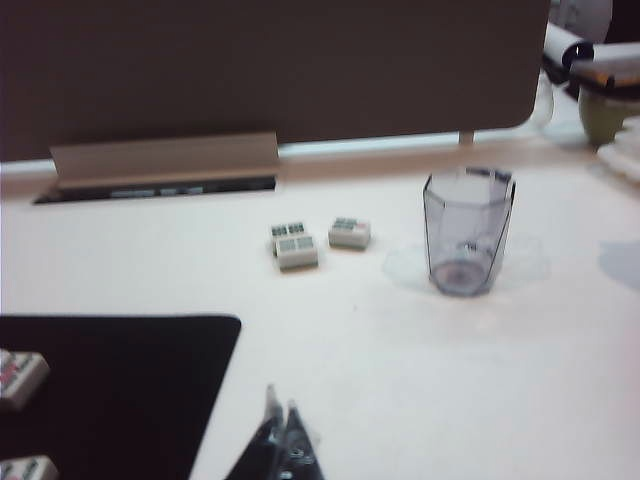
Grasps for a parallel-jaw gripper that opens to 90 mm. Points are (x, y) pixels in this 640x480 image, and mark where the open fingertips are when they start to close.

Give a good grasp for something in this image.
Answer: [[419, 205], [519, 213]]

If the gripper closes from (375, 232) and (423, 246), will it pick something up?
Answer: No

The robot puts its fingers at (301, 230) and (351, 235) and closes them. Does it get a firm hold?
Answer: No

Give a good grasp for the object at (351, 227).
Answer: [[325, 234], [377, 239]]

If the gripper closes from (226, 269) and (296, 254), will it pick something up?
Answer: No

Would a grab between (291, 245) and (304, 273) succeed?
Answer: No

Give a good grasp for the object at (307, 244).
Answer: [[264, 254], [322, 244]]

